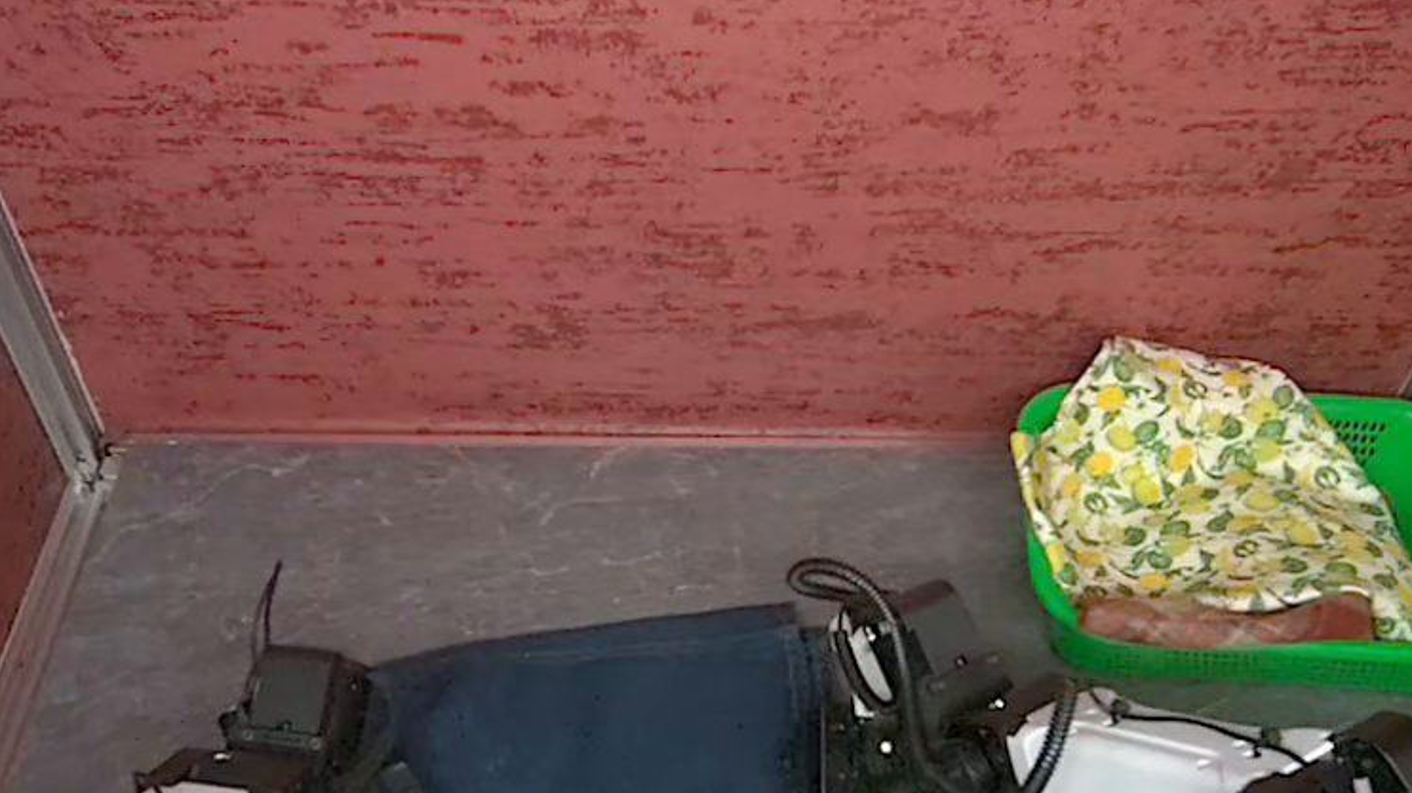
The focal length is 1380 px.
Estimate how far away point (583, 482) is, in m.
1.216
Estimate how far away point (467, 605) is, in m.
1.127
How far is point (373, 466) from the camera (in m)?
1.226
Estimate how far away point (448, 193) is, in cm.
106.6
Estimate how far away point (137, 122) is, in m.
1.028
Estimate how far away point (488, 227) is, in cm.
109.1
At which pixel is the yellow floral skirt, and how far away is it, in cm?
(1175, 480), 114.8 cm
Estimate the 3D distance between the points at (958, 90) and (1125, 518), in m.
0.377
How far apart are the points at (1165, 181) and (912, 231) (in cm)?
19.6
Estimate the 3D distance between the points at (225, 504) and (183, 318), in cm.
16.2
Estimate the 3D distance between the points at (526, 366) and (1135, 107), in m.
0.534
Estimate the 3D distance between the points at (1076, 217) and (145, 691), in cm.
81.6
